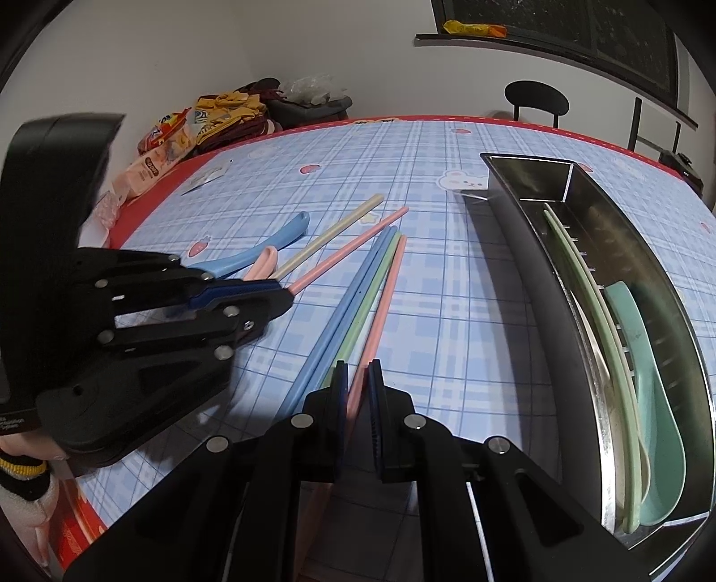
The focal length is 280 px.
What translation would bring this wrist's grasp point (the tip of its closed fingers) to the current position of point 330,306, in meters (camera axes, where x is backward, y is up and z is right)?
(-0.035, 0.031, -0.016)

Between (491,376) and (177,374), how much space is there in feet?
0.444

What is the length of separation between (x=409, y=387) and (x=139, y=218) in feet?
1.776

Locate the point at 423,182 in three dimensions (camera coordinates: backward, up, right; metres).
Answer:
(-0.239, 0.108, 0.063)

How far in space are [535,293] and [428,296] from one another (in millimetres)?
63

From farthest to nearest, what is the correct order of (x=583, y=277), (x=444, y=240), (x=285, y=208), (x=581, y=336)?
(x=285, y=208) > (x=444, y=240) > (x=583, y=277) > (x=581, y=336)

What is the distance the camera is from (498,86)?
749mm

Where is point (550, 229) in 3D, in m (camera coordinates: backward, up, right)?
(-0.172, 0.054, 0.152)

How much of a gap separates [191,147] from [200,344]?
0.799 m

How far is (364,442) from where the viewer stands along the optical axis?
11.1 cm

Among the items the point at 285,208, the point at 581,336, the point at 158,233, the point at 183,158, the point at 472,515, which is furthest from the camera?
the point at 183,158

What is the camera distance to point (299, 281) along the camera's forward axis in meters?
0.179

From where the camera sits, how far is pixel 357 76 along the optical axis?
878mm

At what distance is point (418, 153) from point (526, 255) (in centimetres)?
21.1

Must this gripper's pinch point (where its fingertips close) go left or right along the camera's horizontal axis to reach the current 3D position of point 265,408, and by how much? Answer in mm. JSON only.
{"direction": "left", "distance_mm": 48}

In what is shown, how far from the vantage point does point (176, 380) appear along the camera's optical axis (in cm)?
8.0

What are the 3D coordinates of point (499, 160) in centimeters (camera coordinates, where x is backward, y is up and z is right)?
(-17.7, 10.9, 11.3)

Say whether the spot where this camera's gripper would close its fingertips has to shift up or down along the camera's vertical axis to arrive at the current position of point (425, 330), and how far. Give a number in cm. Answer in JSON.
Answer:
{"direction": "up", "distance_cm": 1.9}

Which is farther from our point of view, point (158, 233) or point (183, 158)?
point (183, 158)

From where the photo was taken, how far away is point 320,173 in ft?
0.960

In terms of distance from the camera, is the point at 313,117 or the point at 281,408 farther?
the point at 313,117

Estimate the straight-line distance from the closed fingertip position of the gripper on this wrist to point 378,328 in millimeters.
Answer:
28

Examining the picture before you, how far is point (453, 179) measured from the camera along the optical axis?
0.236 metres

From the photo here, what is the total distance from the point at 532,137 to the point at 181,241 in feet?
1.637

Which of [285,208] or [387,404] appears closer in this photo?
[387,404]

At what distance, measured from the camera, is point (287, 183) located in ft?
0.961

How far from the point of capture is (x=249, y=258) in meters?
0.205
